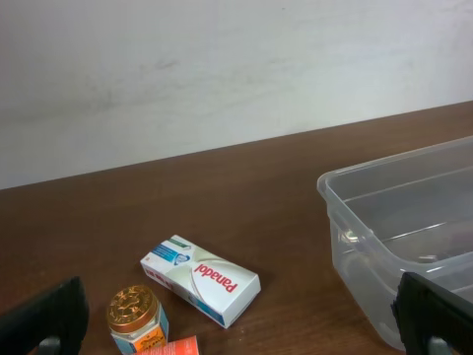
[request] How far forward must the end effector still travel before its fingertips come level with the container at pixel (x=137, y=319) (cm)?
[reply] Ignoring sideways offset, the container at pixel (x=137, y=319) is ahead of the fingertips along the tool axis by 9.7 cm.
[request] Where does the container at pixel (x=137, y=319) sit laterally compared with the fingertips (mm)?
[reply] The arm's lateral step to align the jaws with the container at pixel (x=137, y=319) is 80 mm left.
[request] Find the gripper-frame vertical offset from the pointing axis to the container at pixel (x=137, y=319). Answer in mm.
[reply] The gripper's vertical error to the container at pixel (x=137, y=319), expressed in its own frame, is 127 mm down.
